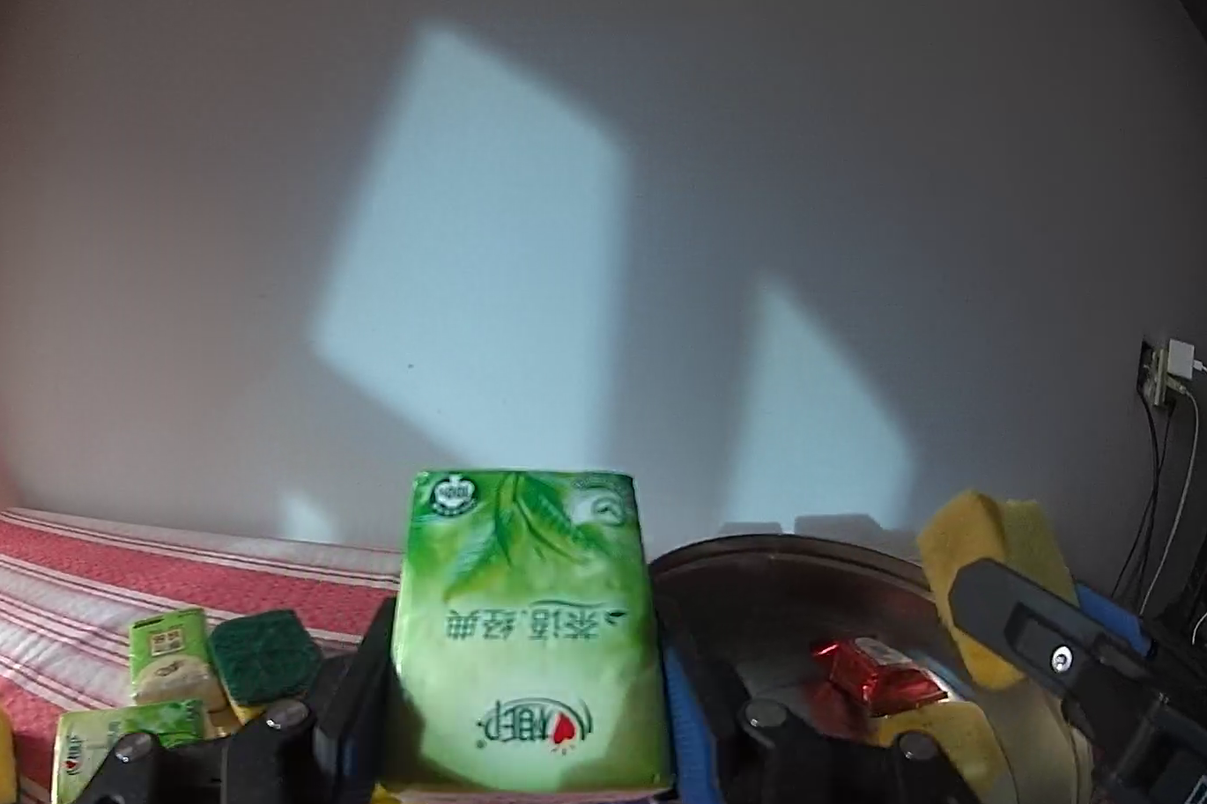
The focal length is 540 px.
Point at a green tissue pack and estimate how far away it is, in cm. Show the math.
Location: (533, 631)
Edges: (392, 635), (656, 631)
Size in pixels = √((656 - 392)² + (635 - 631)²) = 264 px
True size ≈ 5.0 cm
Depth = focal length × true size / size in pixels = 540 × 5.0 / 264 = 10.2 cm
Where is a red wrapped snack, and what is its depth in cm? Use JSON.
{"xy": [877, 671], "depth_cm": 23.0}
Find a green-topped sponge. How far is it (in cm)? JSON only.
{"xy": [264, 653], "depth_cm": 23.5}
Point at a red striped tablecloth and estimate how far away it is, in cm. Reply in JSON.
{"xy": [101, 570], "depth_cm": 32.3}
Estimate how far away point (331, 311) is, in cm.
35.3
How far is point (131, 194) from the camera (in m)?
0.308
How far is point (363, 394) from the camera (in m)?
0.376
